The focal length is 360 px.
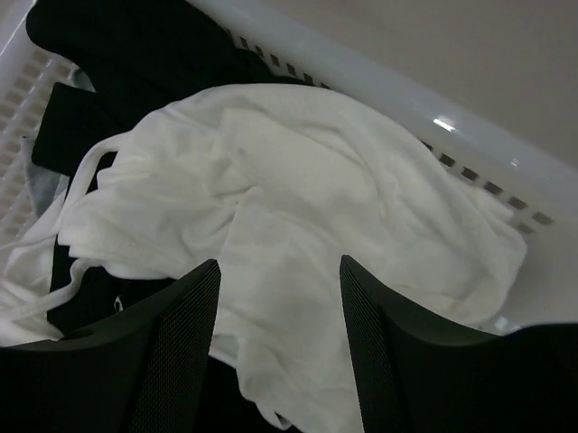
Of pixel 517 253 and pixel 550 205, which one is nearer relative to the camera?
pixel 550 205

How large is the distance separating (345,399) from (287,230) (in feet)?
0.326

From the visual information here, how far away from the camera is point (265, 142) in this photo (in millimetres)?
172

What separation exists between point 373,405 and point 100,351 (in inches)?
2.70

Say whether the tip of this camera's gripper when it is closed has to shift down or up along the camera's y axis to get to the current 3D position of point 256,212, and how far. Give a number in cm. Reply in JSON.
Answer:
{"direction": "up", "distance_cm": 2.3}

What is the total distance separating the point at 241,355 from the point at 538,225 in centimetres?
15.5

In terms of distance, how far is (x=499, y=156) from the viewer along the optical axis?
0.437 ft

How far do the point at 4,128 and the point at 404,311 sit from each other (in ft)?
0.858

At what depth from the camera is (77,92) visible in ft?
0.643

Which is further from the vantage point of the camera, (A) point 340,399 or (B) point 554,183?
(A) point 340,399

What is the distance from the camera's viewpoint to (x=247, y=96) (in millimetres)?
170

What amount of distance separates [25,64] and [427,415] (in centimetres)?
27.7

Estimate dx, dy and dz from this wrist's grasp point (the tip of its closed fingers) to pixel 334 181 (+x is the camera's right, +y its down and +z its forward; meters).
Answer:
(0.026, -0.037, 0.019)

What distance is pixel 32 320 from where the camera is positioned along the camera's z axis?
0.609ft

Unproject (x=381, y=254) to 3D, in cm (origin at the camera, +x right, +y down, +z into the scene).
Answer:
(4.5, 1.7, 17.6)

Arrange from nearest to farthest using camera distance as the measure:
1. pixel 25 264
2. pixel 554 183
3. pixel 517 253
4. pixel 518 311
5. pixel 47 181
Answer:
pixel 554 183
pixel 517 253
pixel 518 311
pixel 25 264
pixel 47 181

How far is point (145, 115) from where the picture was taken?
0.189 m

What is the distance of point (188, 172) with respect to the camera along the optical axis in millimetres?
192

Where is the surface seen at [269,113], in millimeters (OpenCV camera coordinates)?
(-10, -51, 170)

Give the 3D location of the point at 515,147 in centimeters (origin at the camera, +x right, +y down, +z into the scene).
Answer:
(8.2, -2.7, 12.9)

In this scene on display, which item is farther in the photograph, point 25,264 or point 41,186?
point 41,186

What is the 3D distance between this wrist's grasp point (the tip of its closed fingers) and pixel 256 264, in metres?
0.052

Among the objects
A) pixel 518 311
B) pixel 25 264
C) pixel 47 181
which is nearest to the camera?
pixel 518 311

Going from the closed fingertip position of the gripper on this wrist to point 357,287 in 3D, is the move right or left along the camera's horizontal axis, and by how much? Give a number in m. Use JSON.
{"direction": "right", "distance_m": 0.026}

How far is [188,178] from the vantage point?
192 millimetres

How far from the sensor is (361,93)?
16.2 cm

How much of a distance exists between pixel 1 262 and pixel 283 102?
8.08 inches
